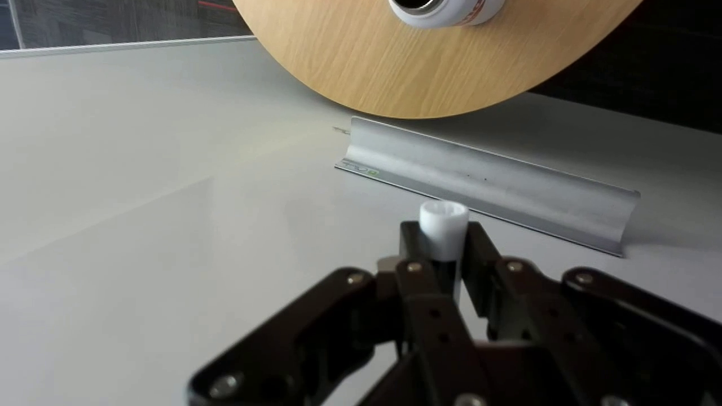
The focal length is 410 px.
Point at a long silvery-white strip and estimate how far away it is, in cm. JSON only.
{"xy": [565, 204], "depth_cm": 42.1}
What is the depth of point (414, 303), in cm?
10.2
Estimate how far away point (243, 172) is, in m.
0.443
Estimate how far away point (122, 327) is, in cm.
24.3
